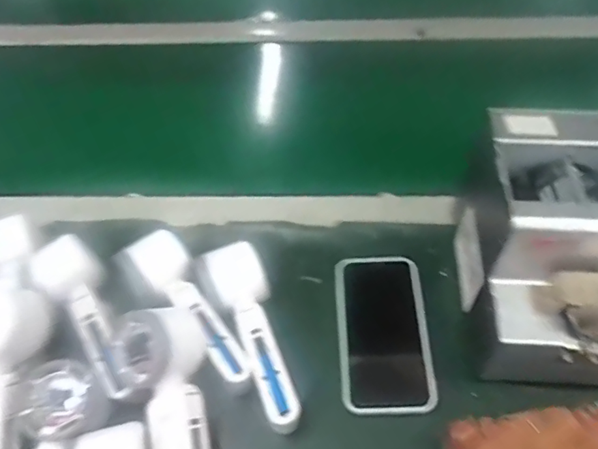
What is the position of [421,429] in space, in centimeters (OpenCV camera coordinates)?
(9.6, 16.1, 40.6)

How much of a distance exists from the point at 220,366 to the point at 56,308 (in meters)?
0.154

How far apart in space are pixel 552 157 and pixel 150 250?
34.4 centimetres

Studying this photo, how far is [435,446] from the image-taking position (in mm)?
400

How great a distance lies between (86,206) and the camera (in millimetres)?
564

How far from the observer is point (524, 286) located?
389 millimetres

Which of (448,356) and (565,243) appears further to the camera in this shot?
(448,356)

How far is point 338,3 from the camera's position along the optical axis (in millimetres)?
1213

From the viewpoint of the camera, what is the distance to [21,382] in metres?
0.383

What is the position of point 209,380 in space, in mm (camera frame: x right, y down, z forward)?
(-75, 131, 433)

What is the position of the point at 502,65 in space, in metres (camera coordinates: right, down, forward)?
(0.284, -0.222, 0.722)

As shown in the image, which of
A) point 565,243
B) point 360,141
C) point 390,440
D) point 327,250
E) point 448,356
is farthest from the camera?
point 360,141

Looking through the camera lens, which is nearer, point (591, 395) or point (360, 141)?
point (591, 395)

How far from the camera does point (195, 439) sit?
14.83 inches

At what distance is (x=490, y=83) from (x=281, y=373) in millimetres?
532

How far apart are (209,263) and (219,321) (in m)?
0.050

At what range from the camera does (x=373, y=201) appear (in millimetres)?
547

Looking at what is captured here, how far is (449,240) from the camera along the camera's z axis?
1.668ft

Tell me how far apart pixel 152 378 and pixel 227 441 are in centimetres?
8.2

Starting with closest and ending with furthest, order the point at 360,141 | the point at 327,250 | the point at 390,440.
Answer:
the point at 390,440 → the point at 327,250 → the point at 360,141

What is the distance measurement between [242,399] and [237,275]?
0.103m

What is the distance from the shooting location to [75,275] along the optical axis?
463 millimetres

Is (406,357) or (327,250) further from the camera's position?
(327,250)
